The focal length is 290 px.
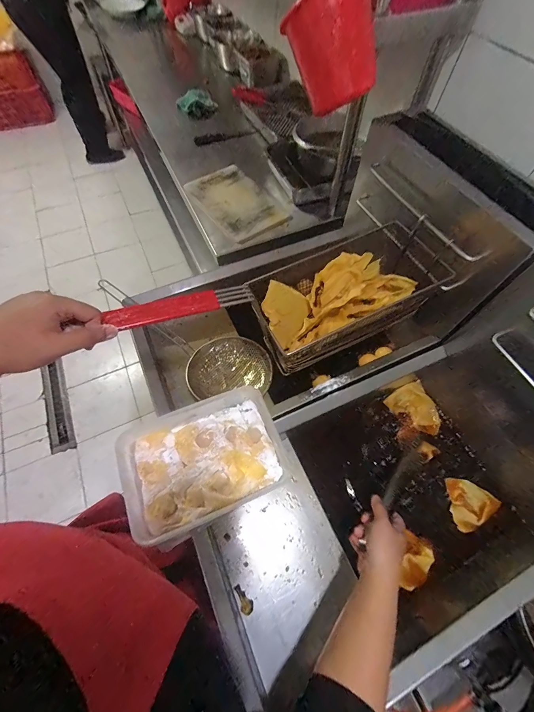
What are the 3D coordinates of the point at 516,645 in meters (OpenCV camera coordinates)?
(0.445, 0.516, 0.517)

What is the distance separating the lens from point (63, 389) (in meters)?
1.423

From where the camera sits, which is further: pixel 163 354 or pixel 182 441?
pixel 163 354

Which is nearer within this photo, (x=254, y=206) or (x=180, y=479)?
(x=180, y=479)

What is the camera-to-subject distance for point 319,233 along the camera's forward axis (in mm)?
755

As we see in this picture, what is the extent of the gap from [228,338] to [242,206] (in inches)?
16.75

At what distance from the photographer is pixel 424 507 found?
0.604 meters

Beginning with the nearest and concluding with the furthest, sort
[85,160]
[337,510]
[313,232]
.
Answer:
[337,510]
[313,232]
[85,160]

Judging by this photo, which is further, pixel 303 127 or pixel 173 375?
pixel 303 127

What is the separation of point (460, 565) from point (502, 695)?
0.729ft

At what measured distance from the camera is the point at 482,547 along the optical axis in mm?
558

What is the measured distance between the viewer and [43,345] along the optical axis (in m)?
0.283

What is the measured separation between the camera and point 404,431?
67.3cm

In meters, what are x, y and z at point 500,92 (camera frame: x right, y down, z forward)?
(0.511, -0.576, 0.634)

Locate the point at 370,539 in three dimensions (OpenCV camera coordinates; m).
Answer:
(0.146, 0.259, 0.410)

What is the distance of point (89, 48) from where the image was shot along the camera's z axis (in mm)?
1827

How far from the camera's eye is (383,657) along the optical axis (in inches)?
12.88

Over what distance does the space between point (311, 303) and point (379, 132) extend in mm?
368

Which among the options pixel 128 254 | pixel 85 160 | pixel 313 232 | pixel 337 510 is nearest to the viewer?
pixel 337 510

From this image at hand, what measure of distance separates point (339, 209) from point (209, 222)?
37.7 centimetres

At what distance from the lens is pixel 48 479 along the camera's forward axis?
1255 millimetres

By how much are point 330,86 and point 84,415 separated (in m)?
1.547

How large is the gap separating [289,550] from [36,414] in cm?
141.6
